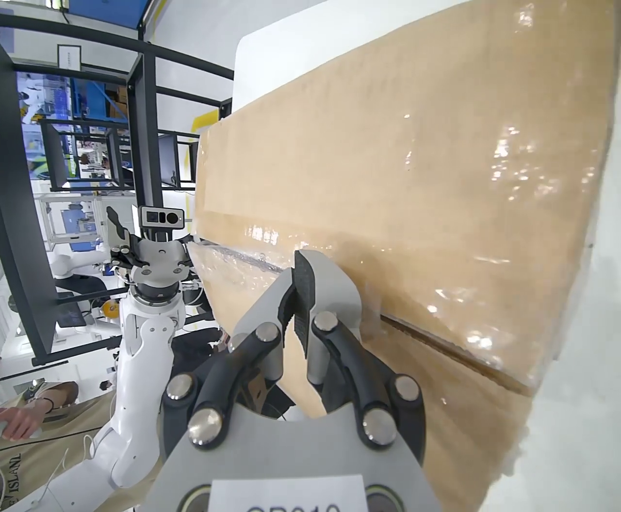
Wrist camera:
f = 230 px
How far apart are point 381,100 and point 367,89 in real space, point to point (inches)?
Around 0.4 inches

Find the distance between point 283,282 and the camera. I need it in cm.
Around 11.0 centimetres

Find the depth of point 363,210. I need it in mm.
Around 126 millimetres

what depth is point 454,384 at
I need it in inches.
Around 3.8 inches

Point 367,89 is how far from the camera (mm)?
Around 116 millimetres

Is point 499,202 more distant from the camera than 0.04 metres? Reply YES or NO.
YES

